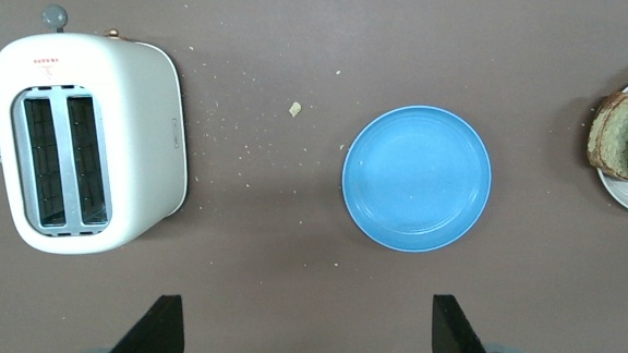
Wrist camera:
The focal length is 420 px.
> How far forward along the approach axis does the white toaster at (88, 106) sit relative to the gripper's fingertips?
27.4cm from the fingertips.
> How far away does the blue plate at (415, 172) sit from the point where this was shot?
The depth is 57.9cm.
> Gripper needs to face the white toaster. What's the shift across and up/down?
You'd go 24.4cm left and 7.7cm up.
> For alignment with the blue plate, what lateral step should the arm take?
Approximately 11.9cm right.
